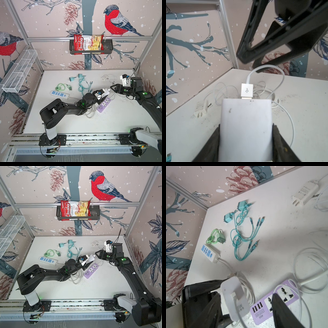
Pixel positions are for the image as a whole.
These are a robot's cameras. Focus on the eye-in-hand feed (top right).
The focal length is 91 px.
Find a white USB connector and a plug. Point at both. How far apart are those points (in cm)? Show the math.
White USB connector: pixel (247, 90), depth ≈ 9.2 cm
Plug: pixel (246, 126), depth ≈ 7.9 cm
Gap in the image plane ≈ 2.7 cm
Depth gap = 9.2 - 7.9 = 1.3 cm
Distance = sqrt(gap in the image plane^2 + depth gap^2) = sqrt(2.7^2 + 1.3^2) = 3.0 cm
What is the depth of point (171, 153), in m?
0.270
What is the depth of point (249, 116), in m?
0.080
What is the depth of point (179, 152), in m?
0.269
